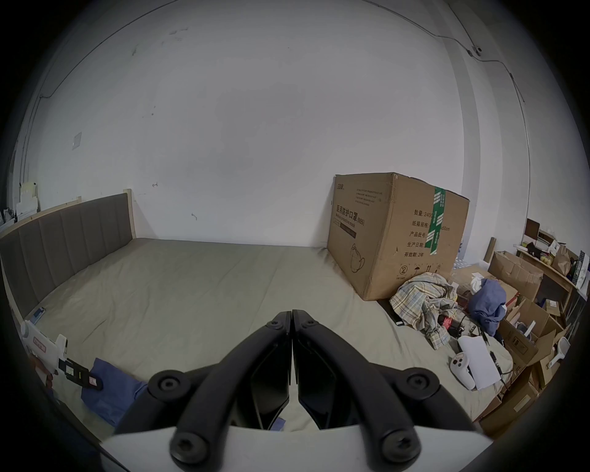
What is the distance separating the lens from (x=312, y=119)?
949 millimetres

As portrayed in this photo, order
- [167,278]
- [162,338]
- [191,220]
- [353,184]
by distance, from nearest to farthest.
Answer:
[162,338], [167,278], [353,184], [191,220]

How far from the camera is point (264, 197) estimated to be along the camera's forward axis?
1074mm

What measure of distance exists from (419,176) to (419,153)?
18.9 cm

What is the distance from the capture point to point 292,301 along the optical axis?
1.984ft

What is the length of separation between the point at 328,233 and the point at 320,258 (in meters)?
0.246

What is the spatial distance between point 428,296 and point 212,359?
2.443 feet

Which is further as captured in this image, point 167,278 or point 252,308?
point 167,278

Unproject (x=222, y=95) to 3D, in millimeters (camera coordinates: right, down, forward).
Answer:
(-470, -917, 828)

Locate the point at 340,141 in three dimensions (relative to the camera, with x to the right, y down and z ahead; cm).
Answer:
(29.5, -62.0, 100.4)

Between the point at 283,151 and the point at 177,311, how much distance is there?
39.11 inches

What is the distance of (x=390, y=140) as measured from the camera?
3.326 feet

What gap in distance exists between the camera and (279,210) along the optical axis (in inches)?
43.70

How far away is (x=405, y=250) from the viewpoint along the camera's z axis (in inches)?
22.96

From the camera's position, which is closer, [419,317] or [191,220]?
[419,317]

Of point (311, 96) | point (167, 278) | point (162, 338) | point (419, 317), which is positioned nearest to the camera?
point (162, 338)

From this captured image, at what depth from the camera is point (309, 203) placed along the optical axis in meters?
1.118

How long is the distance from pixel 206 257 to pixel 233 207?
37.1 centimetres

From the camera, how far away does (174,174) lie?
949 mm

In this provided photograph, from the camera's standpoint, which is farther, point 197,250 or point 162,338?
point 197,250

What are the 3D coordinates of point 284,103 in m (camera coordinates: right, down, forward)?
(-0.070, -0.842, 0.897)

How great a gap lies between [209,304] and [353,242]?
66.3cm

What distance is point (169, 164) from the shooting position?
0.925 metres
